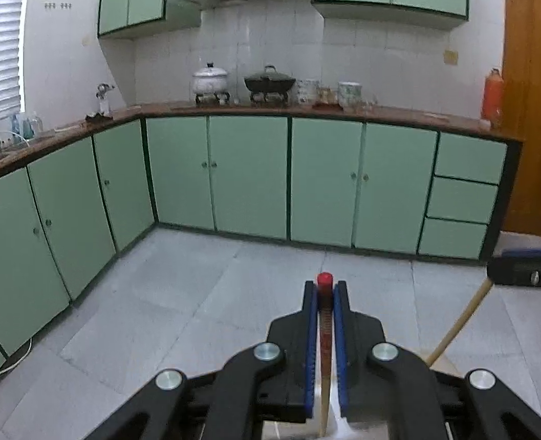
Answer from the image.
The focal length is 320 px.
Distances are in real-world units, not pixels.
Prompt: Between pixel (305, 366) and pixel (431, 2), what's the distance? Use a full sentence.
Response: distance from pixel (305, 366) to pixel (431, 2) is roughly 1.648 m

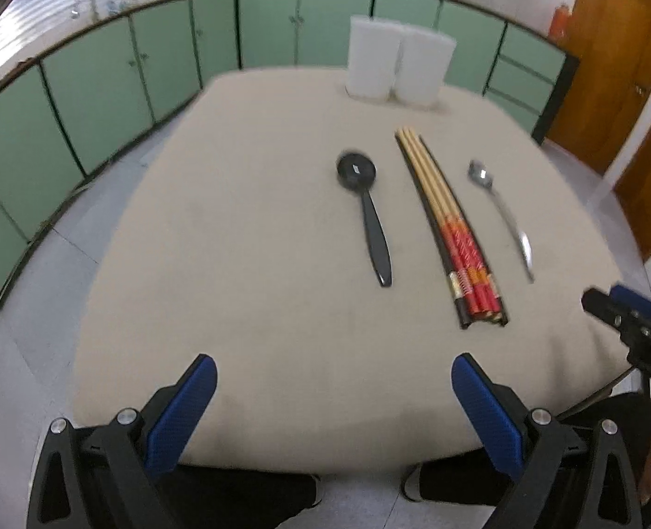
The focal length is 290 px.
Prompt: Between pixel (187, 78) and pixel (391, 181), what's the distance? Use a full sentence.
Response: distance from pixel (187, 78) to pixel (391, 181) is roughly 1.720 m

